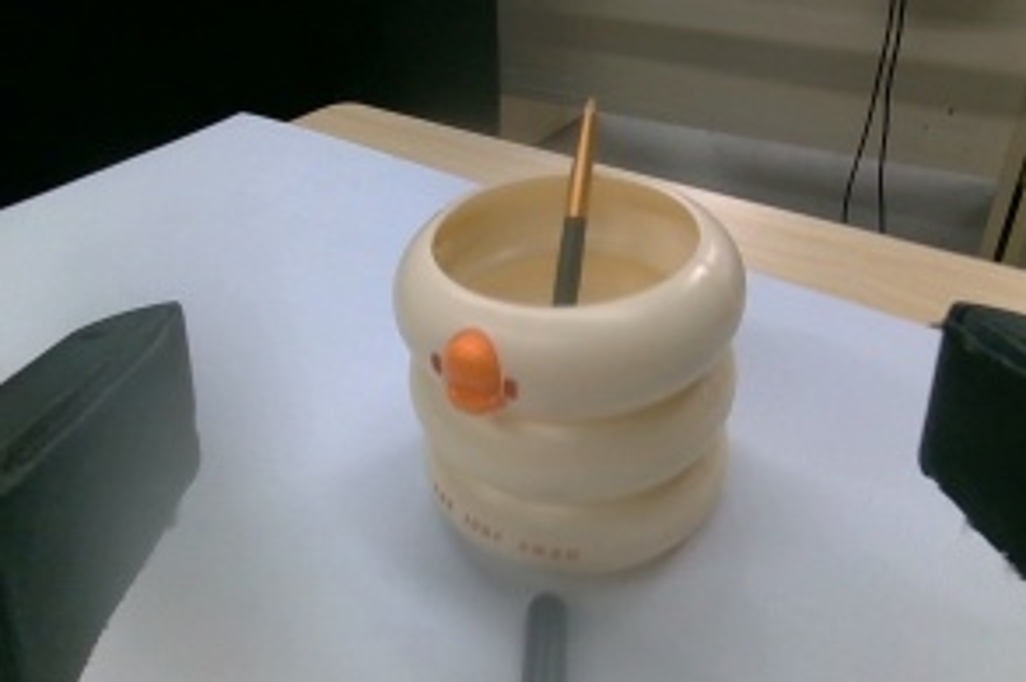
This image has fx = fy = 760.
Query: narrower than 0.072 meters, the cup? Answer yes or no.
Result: no
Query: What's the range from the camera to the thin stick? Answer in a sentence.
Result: The distance from the camera to the thin stick is 0.237 meters.
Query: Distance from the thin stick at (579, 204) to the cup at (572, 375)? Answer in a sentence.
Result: In the real scene, the cup and the thin stick are separated by 0.069 meters, point to point.
